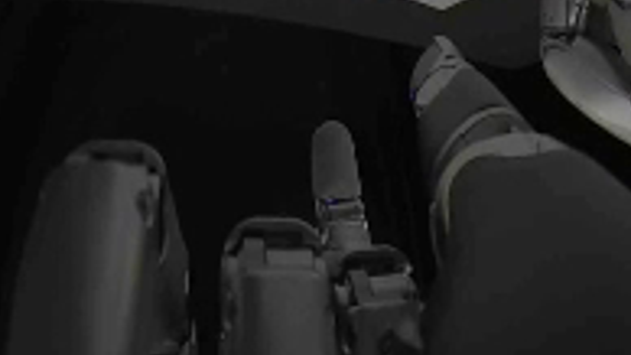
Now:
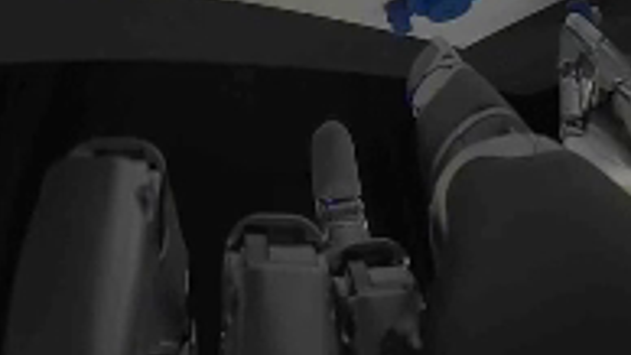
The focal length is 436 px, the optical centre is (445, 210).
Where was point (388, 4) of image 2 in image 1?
out of view
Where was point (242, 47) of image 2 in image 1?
out of view
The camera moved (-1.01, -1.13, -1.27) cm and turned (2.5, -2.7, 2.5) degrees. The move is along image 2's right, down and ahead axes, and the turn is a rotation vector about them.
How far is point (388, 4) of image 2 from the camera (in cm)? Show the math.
Same point in image 1: out of view, so can't triangulate
Estimated depth ≈ 33.2 cm
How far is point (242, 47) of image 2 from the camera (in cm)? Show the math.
Same point in image 1: out of view, so can't triangulate
Estimated depth ≈ 33.5 cm
